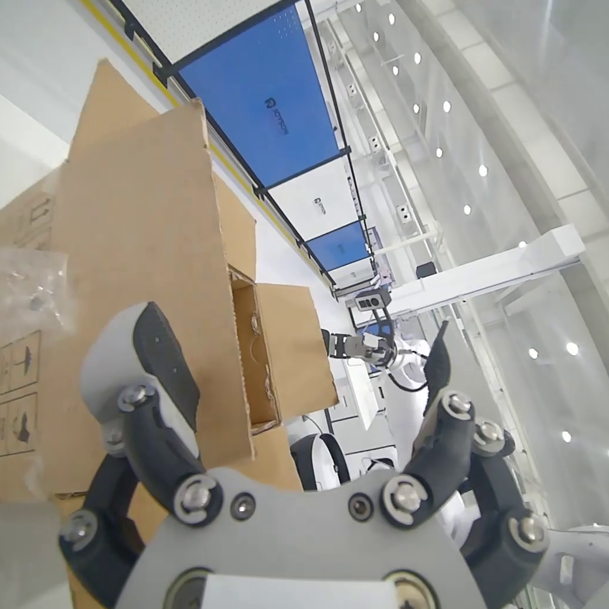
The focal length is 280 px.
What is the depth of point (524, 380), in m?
6.454
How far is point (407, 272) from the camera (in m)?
7.360
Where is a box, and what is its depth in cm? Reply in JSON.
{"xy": [140, 215], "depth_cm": 18.1}
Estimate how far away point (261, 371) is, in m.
0.443
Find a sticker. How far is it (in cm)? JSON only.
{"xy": [16, 419], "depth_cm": 15.9}
